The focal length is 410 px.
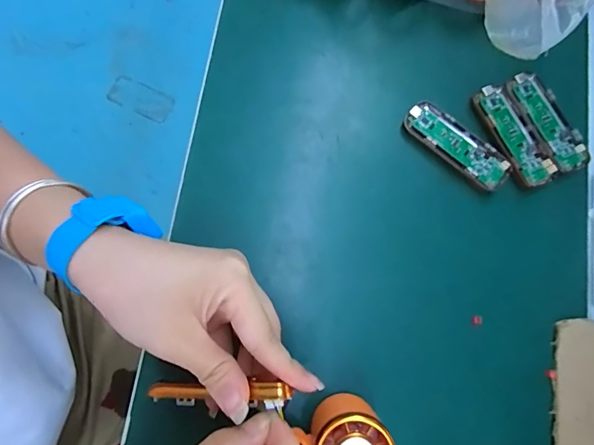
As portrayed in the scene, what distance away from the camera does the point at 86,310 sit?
1.253 ft

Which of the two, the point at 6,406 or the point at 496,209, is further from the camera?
the point at 496,209

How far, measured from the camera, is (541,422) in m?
0.270

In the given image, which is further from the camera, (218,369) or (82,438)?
(82,438)

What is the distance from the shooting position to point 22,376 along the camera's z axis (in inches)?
9.53

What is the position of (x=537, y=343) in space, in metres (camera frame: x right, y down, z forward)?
(0.168, 0.084, 0.283)

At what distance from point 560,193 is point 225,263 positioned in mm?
254

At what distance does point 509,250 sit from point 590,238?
58 mm

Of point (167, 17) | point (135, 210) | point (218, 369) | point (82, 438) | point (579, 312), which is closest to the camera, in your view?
point (218, 369)

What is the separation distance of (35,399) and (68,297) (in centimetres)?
13.7

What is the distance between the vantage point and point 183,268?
207 mm

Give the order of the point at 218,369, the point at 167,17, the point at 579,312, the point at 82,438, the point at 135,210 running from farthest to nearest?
the point at 167,17 > the point at 82,438 > the point at 579,312 > the point at 135,210 > the point at 218,369

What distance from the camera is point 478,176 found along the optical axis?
292mm

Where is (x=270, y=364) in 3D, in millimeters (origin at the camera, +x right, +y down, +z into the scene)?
(-14, 73, 208)

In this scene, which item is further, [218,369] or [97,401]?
[97,401]

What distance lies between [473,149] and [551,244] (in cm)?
9.1

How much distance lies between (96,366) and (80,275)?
223 millimetres

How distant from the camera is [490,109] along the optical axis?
1.004 feet

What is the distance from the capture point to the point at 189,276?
205 millimetres

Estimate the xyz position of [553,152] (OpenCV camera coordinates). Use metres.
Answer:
(0.189, -0.052, 0.299)

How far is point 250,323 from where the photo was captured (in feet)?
0.683

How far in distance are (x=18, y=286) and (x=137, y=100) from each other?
81.1 cm

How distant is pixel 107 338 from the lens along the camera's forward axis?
0.386m
